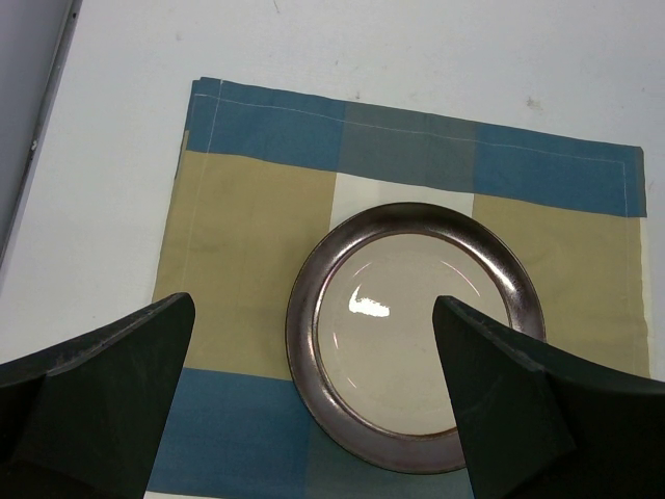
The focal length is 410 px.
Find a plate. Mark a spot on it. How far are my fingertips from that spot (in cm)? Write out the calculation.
Where the fingertips would meet: at (313, 302), depth ≈ 14.9 cm
Plate: at (416, 333), depth ≈ 35.5 cm
Forward = object depth − fingertip depth = 35.5 − 14.9 = 20.6 cm
Right of the fingertips ≈ 8.2 cm
Down from the fingertips ≈ 5.0 cm
Distance = √(forward² + right² + down²) = √(20.6² + 8.2² + 5.0²) = 22.7 cm
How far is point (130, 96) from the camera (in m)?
0.385
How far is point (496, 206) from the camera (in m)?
0.398
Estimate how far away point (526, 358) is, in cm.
8.6
